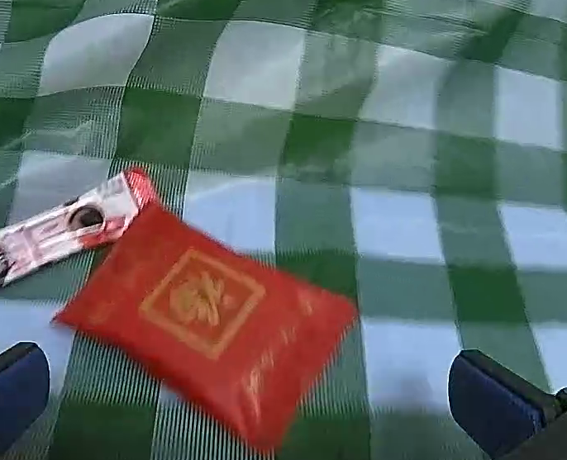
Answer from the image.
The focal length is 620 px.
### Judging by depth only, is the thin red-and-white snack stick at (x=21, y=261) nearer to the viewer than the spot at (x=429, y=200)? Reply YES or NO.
YES

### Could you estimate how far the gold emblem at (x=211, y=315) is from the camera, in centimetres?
Depth: 17.8 cm.

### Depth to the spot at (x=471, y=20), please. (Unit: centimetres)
It's about 22.1 cm away.

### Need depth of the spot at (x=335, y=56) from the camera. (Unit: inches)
Depth: 8.3 in.

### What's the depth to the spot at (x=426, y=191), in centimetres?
Close to 22.7 cm.

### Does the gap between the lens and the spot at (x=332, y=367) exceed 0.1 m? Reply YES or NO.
YES

